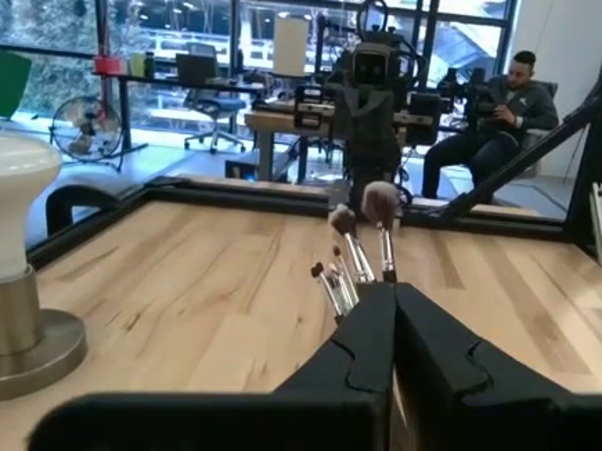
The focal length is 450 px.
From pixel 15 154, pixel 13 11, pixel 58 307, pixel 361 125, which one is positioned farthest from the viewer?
pixel 13 11

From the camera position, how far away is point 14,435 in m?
0.317

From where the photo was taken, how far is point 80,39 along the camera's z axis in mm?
4382

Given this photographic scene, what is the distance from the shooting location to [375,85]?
0.569 m

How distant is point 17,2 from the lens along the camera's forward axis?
14.310 ft

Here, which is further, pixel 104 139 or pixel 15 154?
pixel 104 139

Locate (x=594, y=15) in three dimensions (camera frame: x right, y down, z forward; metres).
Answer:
(2.506, -1.800, 3.540)

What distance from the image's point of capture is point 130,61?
166.21 inches

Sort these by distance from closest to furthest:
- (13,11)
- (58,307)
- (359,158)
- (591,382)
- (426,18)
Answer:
1. (591,382)
2. (58,307)
3. (359,158)
4. (426,18)
5. (13,11)

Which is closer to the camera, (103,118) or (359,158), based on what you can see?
(359,158)

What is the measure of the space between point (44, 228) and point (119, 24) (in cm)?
427.6

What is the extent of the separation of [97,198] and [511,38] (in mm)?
4174

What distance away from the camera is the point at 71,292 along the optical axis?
492mm

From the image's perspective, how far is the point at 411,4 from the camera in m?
3.998

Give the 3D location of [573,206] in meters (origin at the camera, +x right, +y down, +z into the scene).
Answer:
(0.455, -0.032, 0.698)

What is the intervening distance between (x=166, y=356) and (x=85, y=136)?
425.3cm

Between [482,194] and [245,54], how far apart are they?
3929mm

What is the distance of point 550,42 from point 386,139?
405.1 centimetres

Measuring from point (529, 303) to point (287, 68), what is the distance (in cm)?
193.5

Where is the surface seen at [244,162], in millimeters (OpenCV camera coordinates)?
(-324, -373, 2710)

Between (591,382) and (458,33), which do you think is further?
(458,33)

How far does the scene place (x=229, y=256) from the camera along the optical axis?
1.960ft

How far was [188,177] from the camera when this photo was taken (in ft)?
2.926
